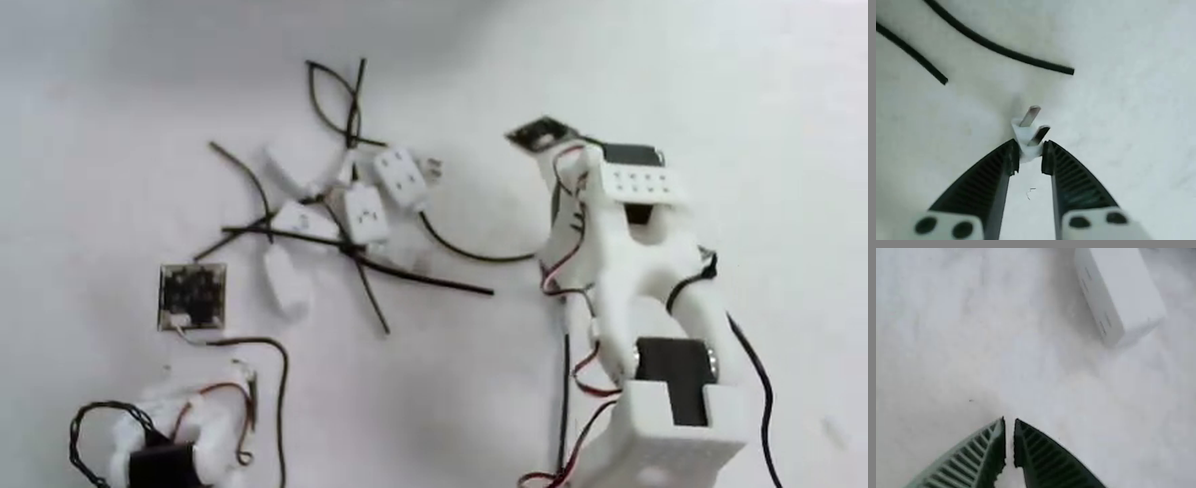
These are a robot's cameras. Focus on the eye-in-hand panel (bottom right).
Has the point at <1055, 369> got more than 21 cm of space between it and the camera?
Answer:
no
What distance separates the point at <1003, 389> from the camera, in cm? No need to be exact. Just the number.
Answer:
16
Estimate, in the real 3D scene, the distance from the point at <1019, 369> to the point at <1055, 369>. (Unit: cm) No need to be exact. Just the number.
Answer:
2
